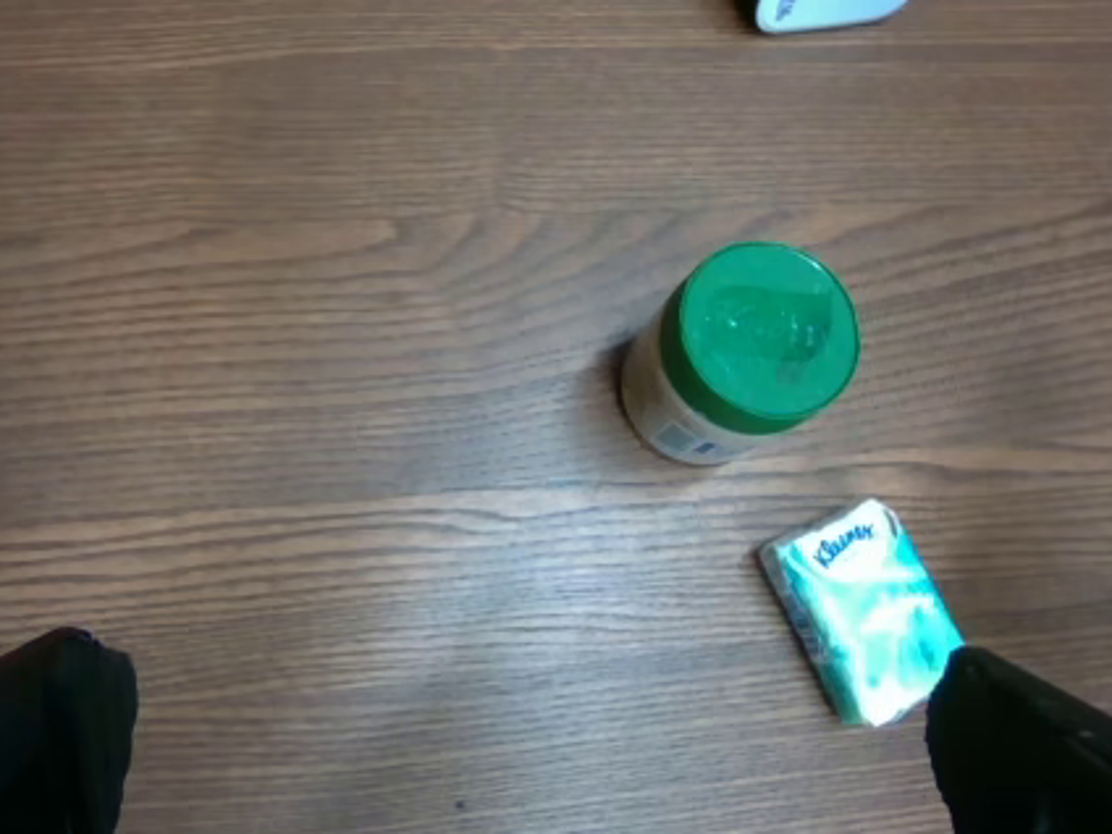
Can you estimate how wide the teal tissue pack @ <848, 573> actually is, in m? Approx. 0.054 metres.
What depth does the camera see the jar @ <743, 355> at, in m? Approx. 0.286 metres.
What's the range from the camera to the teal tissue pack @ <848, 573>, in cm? Approx. 32.7 centimetres.
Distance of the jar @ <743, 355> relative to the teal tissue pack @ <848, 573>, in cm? Approx. 10.6 centimetres.
